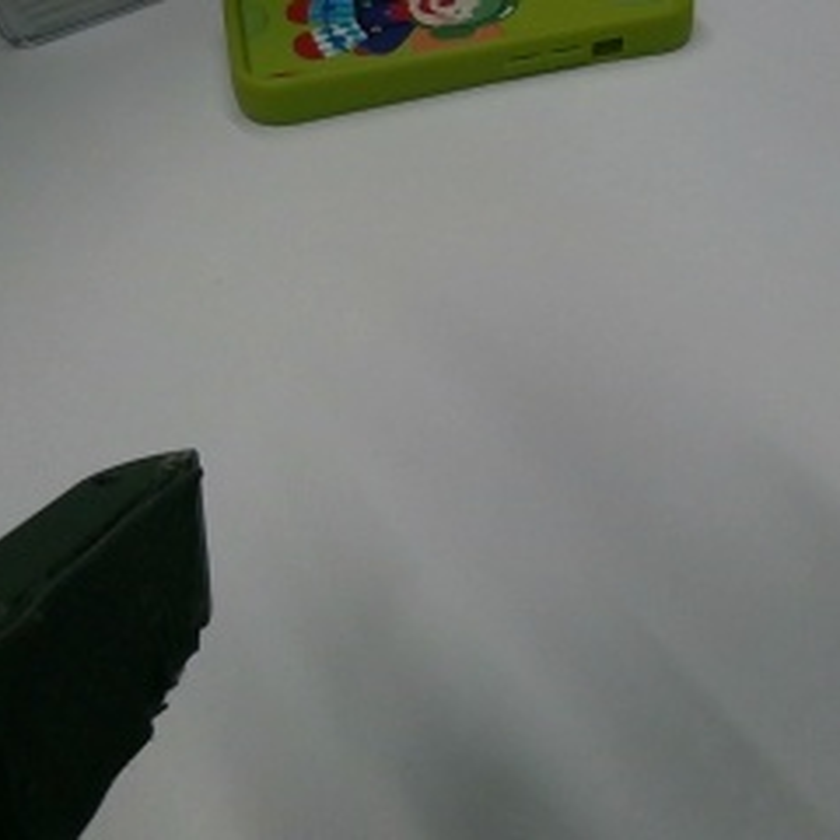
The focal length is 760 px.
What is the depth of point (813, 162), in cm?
21.2
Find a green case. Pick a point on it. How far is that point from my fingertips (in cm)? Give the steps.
Where the fingertips would meet: at (553, 464), depth ≈ 11.2 cm
Green case: at (330, 57), depth ≈ 23.7 cm
Ahead = object depth - fingertip depth = 23.7 - 11.2 = 12.5 cm
Right of the fingertips ≈ -6.0 cm
Down from the fingertips ≈ -12.0 cm
Total distance = sqrt(ahead^2 + right^2 + down^2) = sqrt(12.5^2 + (-6.0)^2 + (-12.0)^2) = 18.3 cm
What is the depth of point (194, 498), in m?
0.085
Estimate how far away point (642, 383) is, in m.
0.170
